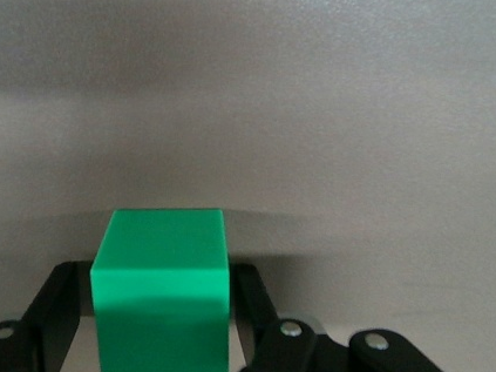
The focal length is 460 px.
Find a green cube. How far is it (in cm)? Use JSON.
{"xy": [161, 270], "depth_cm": 11.8}
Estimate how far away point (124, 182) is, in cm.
14.4
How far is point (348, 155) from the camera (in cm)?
14.0
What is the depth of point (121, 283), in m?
0.12
